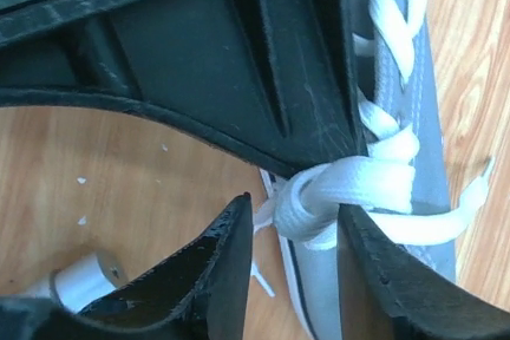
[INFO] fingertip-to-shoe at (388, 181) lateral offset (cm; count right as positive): +2.7
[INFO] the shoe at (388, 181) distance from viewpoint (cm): 14.5
